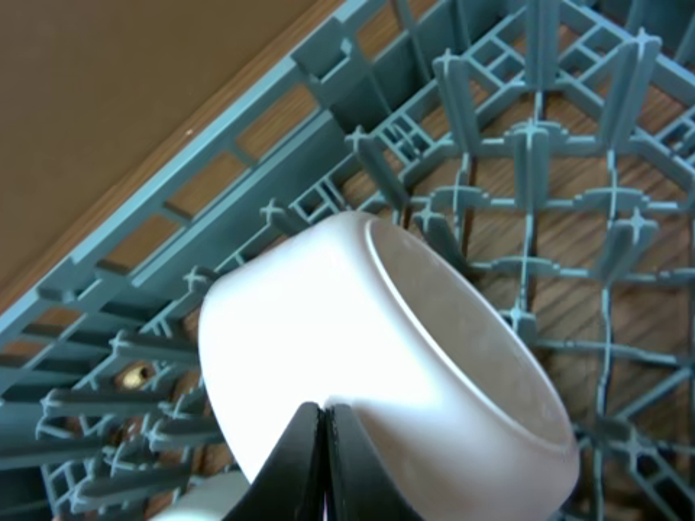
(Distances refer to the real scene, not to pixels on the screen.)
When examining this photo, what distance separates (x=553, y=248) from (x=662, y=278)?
0.049m

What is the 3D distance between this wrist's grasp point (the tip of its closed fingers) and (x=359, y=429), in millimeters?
17

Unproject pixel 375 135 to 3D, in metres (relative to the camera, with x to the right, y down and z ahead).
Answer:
(0.017, -0.077, 0.290)

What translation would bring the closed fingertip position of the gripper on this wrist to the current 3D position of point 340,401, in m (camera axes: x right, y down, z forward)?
(0.003, -0.005, 0.003)

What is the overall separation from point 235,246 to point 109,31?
0.167m

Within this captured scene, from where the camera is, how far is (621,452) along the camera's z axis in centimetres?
21.1

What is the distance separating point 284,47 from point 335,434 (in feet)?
1.176

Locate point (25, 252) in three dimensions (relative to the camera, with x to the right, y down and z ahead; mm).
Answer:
(-284, -7, 398)

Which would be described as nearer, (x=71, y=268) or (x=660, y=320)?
(x=660, y=320)

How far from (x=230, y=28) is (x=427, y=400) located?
340 millimetres

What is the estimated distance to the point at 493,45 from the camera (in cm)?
27.5

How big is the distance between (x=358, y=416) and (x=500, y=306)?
172 mm

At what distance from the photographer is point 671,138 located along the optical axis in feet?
0.772

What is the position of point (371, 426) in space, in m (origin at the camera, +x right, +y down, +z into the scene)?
(0.005, 0.034, 0.097)

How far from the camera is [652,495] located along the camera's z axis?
0.200 m

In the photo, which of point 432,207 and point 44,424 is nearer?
point 432,207

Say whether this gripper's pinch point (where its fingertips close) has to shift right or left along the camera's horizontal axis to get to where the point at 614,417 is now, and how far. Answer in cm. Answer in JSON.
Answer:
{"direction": "right", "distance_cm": 12.6}

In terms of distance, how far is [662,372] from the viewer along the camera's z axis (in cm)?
21.9

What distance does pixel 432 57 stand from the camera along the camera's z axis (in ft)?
0.901

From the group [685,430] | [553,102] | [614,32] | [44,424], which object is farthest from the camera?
[44,424]

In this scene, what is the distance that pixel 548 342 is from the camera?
234 mm

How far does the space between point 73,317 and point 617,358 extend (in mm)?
302

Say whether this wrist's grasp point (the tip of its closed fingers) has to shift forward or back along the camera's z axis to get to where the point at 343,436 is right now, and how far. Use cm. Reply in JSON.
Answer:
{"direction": "back", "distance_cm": 1.7}

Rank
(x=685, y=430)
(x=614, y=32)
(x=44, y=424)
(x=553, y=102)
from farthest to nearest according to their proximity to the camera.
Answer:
(x=44, y=424), (x=553, y=102), (x=614, y=32), (x=685, y=430)

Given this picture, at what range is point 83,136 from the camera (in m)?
0.348

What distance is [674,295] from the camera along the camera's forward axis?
0.745 feet

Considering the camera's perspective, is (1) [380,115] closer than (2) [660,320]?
No
